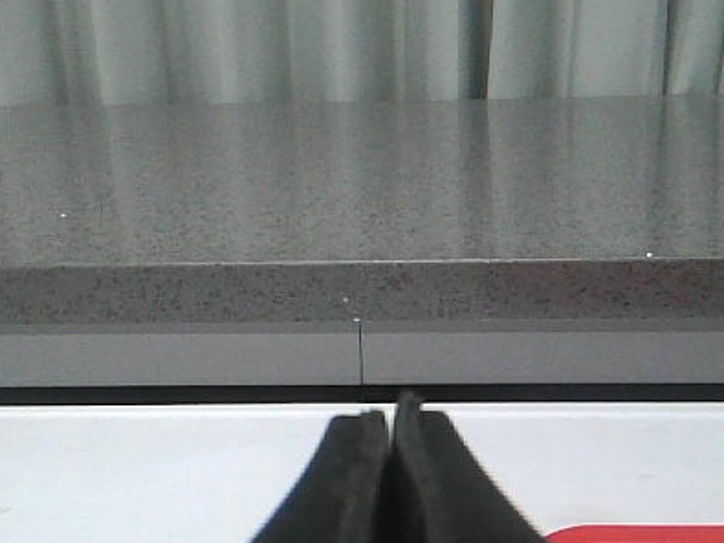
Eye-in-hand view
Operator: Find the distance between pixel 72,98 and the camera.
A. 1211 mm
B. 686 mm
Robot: A
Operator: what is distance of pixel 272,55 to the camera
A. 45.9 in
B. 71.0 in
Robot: A
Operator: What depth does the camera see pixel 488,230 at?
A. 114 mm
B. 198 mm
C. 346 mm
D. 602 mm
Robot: D
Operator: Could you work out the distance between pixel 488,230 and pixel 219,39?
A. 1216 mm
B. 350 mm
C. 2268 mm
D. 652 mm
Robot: D
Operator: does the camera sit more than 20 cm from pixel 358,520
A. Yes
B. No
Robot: B
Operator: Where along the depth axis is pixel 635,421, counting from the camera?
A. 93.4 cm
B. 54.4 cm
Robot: B
